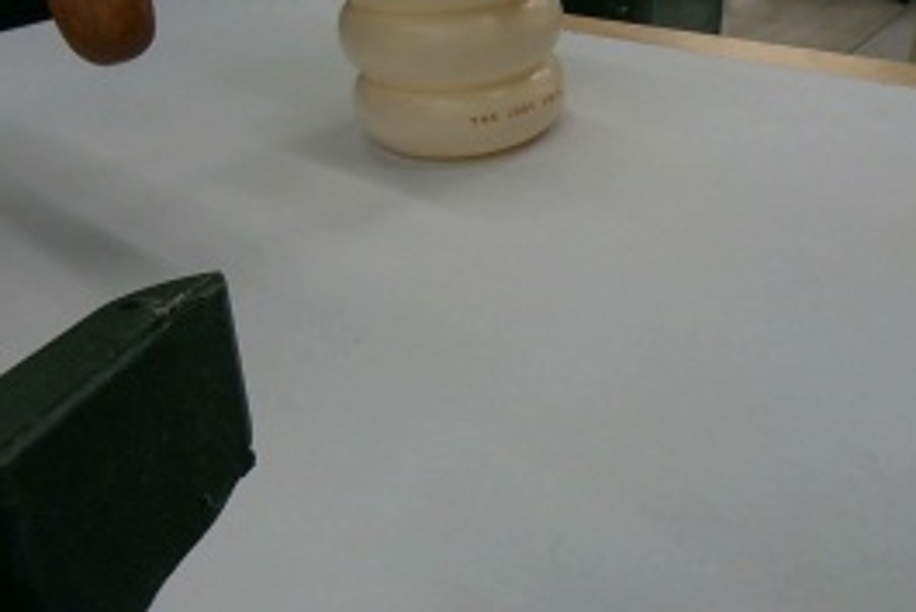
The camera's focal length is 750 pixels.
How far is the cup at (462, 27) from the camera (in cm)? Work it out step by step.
True size ≈ 9.7 cm
Opposite edges: (340, 27), (561, 27)
Size in pixels = 561 - 340 = 221 px
Distance from the camera = focal length × true size / size in pixels = 750 × 9.7 / 221 = 32.9 cm
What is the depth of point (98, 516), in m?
0.063
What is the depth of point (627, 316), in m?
0.246
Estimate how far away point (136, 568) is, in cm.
6.9
